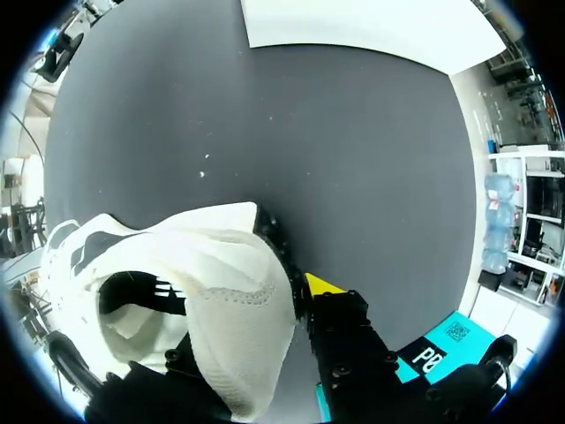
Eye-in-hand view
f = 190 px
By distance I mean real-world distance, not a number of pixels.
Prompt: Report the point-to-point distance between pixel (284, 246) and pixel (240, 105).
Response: 12.0 centimeters

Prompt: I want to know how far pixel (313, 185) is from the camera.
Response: 14.5 centimeters

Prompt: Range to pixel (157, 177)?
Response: 13.1 centimeters

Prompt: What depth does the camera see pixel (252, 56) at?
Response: 12.8 centimeters

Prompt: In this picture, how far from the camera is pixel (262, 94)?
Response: 13.4 centimeters

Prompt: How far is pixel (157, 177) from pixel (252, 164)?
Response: 8.4 centimeters

